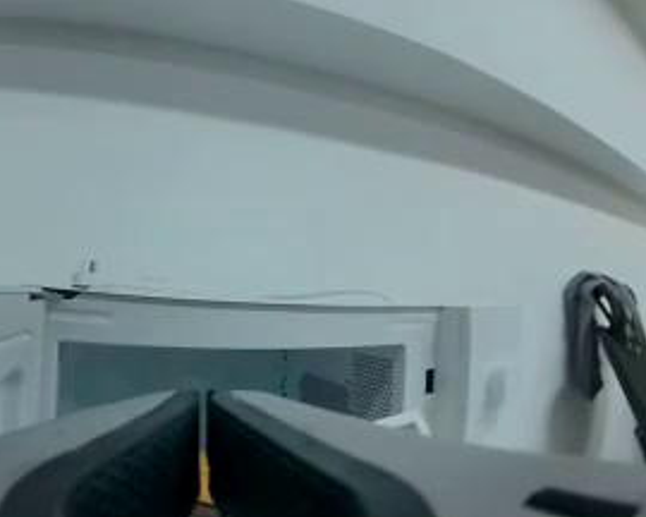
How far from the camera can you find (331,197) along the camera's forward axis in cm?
66.6

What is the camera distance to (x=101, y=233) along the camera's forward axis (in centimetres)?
45.5

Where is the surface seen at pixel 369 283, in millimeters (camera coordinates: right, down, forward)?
(86, 46, 692)

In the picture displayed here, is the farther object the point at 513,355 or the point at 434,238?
the point at 434,238

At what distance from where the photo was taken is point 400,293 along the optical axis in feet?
2.40

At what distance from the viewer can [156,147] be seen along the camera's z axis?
507mm

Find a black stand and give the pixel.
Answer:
(616, 343)

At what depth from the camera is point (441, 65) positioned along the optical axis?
68.7cm

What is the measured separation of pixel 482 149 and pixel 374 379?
2.491ft

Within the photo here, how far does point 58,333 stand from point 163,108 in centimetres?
46.3

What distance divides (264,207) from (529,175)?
0.83m

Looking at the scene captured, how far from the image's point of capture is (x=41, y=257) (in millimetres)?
406

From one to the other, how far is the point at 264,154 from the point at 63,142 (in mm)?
339

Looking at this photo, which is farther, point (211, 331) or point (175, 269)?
point (175, 269)

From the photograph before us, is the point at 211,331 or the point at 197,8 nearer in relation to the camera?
the point at 211,331

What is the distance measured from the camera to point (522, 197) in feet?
3.27

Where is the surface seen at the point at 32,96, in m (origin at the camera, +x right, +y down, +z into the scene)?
(-0.442, -0.252, 0.401)

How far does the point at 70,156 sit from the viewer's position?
434 millimetres
